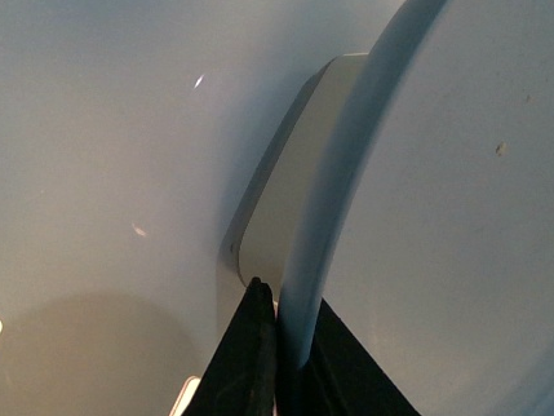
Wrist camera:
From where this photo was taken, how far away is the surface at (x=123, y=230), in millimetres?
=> 390 millimetres.
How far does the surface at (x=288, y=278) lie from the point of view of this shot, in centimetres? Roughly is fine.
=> 9 centimetres.
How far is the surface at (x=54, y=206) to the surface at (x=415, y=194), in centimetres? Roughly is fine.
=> 29 centimetres.
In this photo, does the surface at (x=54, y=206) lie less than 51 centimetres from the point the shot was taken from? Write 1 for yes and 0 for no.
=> 1
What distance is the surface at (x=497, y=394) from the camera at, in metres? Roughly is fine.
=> 0.19 metres.
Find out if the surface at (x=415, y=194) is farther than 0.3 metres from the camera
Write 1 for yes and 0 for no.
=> 0
